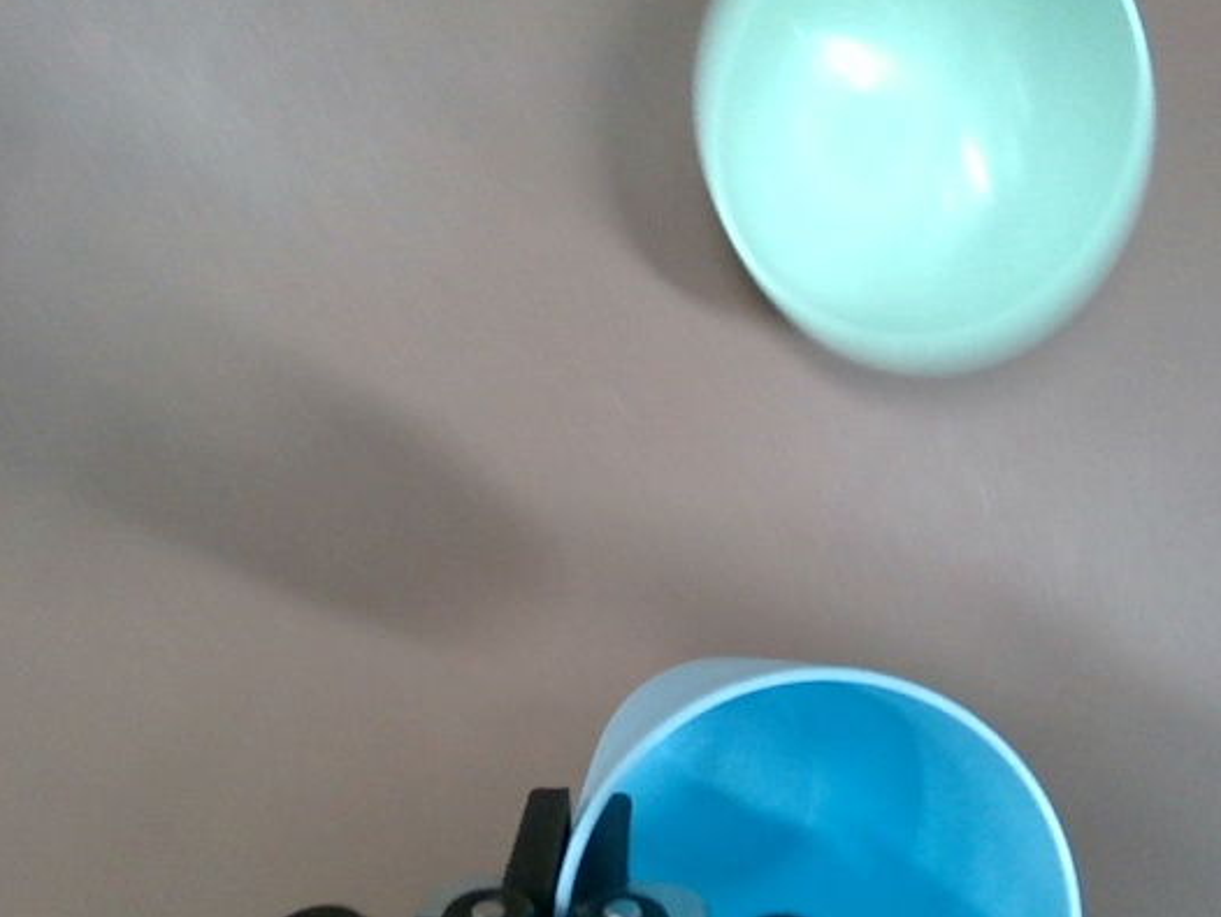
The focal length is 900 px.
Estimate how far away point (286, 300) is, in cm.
30.1
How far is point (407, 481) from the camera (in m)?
0.32
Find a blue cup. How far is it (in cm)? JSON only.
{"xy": [846, 799], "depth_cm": 18.9}
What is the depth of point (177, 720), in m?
0.33
